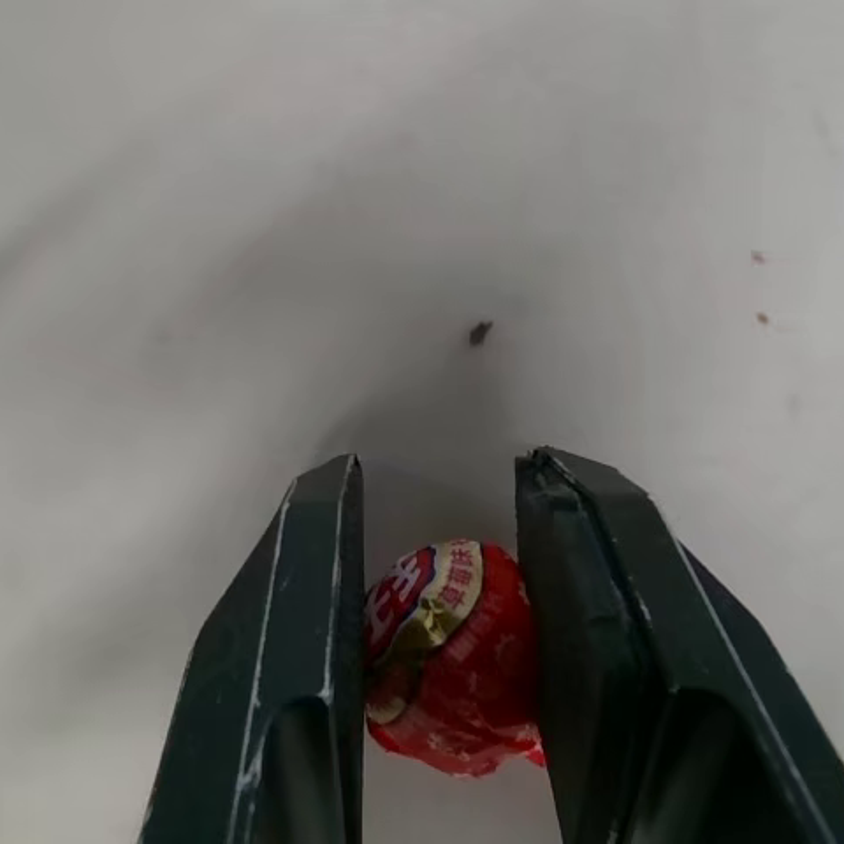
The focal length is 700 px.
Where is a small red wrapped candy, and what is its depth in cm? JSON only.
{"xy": [445, 658], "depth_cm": 8.1}
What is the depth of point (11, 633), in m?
0.096
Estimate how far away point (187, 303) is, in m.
0.105
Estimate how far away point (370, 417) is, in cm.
10.5
